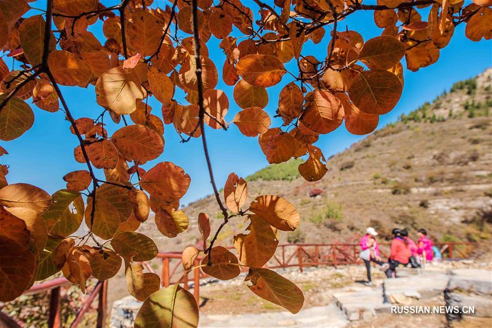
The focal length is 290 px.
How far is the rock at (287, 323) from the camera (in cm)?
377.5
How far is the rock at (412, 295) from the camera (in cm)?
363.3
